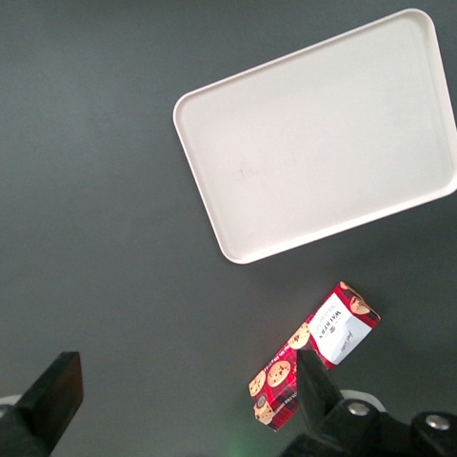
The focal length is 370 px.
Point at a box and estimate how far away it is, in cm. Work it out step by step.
Location: (345, 319)
Edges: (254, 414), (362, 298)
Size in the image = √((362 - 254)² + (414 - 298)²) = 158 px
Real size ≈ 23.9 cm
Depth = focal length × real size / size in the image = 370 × 23.9 / 158 = 56.0 cm
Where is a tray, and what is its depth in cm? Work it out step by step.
Location: (329, 138)
Edges: (197, 185), (447, 94)
Size in the image = √((447 - 197)² + (185 - 94)²) = 266 px
Real size ≈ 37.9 cm
Depth = focal length × real size / size in the image = 370 × 37.9 / 266 = 52.7 cm
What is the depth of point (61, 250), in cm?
58.1
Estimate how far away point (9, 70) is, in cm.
52.7
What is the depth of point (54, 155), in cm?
55.1
